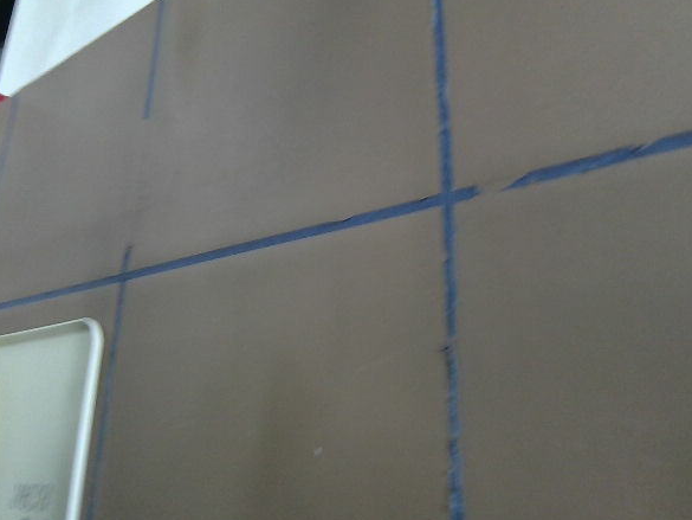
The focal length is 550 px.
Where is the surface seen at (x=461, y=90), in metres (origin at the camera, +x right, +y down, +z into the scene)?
(0.091, -0.133, 0.433)

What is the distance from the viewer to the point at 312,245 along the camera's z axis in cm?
47.9

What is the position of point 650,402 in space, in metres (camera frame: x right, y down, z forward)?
(0.171, 0.080, 0.310)

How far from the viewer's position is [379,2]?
1.668 ft

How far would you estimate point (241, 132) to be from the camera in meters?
0.574

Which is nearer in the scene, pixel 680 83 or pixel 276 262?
pixel 680 83

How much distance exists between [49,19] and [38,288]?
0.801 m

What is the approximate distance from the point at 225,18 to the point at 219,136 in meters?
0.158

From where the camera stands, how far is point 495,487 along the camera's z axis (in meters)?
0.344

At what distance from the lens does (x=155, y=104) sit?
26.93 inches

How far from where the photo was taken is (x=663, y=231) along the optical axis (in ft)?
1.077

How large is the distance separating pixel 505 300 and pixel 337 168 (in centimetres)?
19.5

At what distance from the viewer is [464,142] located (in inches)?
16.52

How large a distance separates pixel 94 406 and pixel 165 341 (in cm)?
12.7

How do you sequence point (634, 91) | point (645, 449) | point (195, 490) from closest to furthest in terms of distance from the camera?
point (645, 449) < point (634, 91) < point (195, 490)

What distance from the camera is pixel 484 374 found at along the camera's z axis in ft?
1.200

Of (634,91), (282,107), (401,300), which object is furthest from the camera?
(282,107)

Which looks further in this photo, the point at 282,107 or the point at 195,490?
the point at 282,107

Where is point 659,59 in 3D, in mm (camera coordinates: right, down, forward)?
(201, -128, 355)

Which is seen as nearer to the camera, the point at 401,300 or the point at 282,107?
the point at 401,300

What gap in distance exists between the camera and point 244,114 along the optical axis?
0.578 m

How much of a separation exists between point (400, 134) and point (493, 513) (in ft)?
0.951

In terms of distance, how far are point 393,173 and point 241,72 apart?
252 mm
